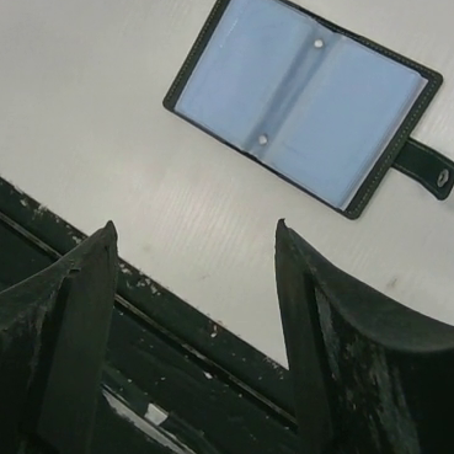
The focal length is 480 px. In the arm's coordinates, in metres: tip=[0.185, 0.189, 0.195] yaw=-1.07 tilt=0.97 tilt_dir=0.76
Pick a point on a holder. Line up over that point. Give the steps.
Holder: pixel (304, 112)
Where the gripper would land: (303, 217)
Offset right in the picture: about 0.004 m
Offset up in the picture: about 0.067 m
Picture right, in the arm's axes = (cos(yaw), sin(yaw)) = (cos(-1.07), sin(-1.07)) = (0.480, -0.877)
Picture up, in the arm's axes = (-sin(yaw), cos(yaw)) = (0.877, 0.480)
Move = offset right * picture right + offset up * picture up = 0.004 * (0.480, -0.877) + 0.067 * (0.877, 0.480) = (0.061, 0.029) m
Target = tip + move = (0.185, 0.189) + (0.061, 0.029) = (0.246, 0.218) m
Distance to move = sqrt(0.061^2 + 0.029^2) = 0.068 m
Lined up before moving (within 0.02 m)? 0.068 >= 0.02, so no
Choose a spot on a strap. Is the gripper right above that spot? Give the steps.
Strap: pixel (430, 165)
Where the gripper would land: (303, 217)
Offset right in the picture: about 0.077 m
Offset up in the picture: about 0.031 m
Picture right, in the arm's axes = (cos(yaw), sin(yaw)) = (cos(-1.07), sin(-1.07)) = (0.480, -0.877)
Picture up, in the arm's axes = (-sin(yaw), cos(yaw)) = (0.877, 0.480)
Move = offset right * picture right + offset up * picture up = 0.077 * (0.480, -0.877) + 0.031 * (0.877, 0.480) = (0.064, -0.053) m
Target = tip + move = (0.185, 0.189) + (0.064, -0.053) = (0.249, 0.136) m
Distance to move = sqrt(0.064^2 + (-0.053)^2) = 0.083 m
Lined up (within 0.02 m)? 0.083 >= 0.02, so no
